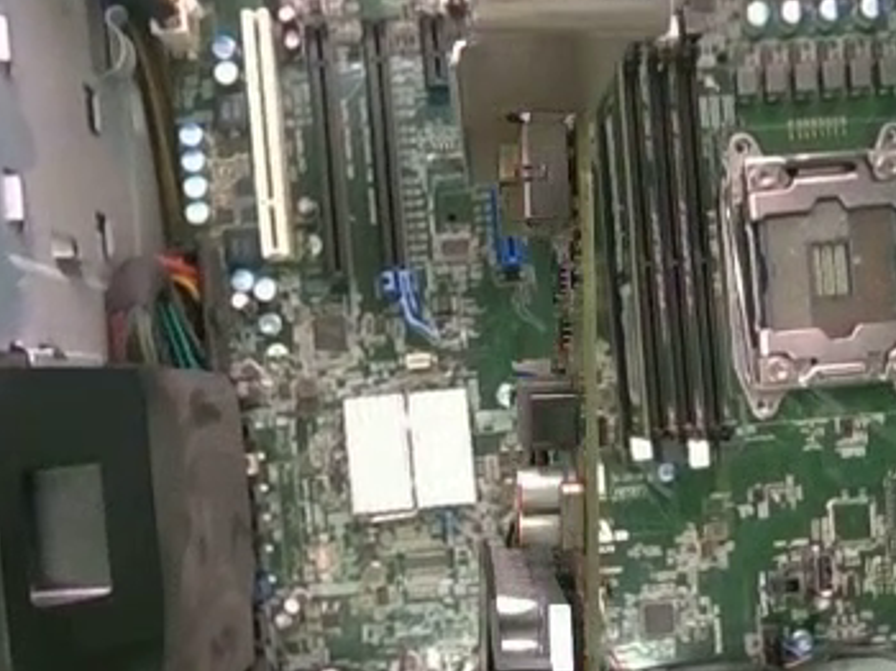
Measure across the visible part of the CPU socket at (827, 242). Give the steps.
Actual size ≈ 8.4 cm
Edges: (821, 153), (839, 386)
Apparent size = √((839 − 821)² + (386 − 153)²) = 234 px
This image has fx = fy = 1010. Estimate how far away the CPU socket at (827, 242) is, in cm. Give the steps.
Distance from the camera = focal length × actual size / apparent size = 1010 × 8.4 / 234 = 36.3 cm
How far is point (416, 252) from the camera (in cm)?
36.3
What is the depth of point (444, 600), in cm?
36.6
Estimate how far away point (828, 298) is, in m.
0.365
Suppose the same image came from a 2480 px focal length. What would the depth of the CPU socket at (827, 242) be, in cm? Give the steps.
Distance from the camera = focal length × actual size / apparent size = 2480 × 8.4 / 234 = 89.0 cm
